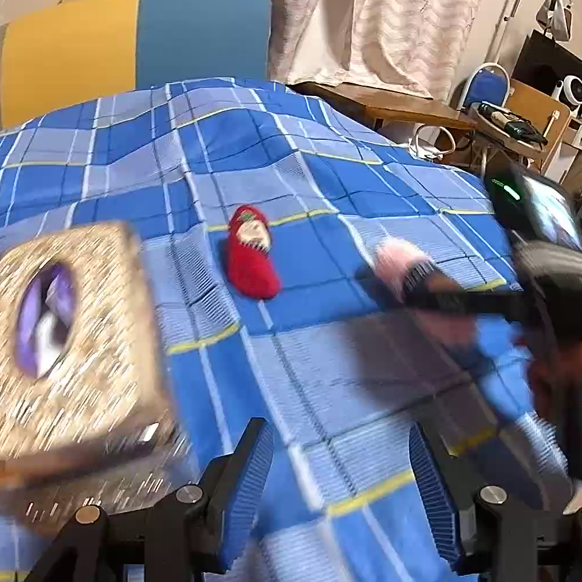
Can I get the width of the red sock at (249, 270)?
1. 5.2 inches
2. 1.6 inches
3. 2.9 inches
2
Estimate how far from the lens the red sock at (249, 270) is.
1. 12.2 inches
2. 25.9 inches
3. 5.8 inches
1
